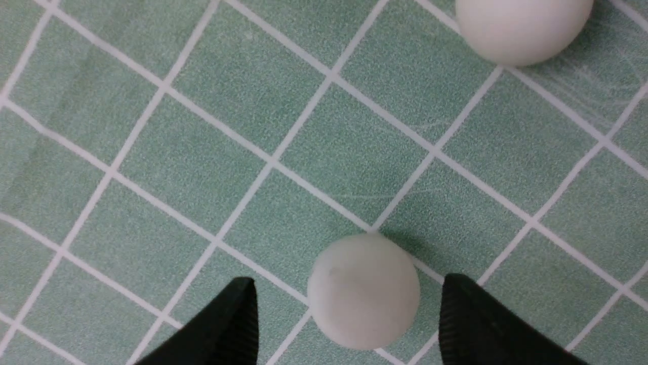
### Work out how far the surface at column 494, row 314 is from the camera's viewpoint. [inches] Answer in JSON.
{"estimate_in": 3.6}

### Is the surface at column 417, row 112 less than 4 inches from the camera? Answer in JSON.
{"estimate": false}

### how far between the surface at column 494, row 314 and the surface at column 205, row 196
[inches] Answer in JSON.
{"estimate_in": 4.8}

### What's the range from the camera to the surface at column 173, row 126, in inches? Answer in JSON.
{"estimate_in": 6.9}

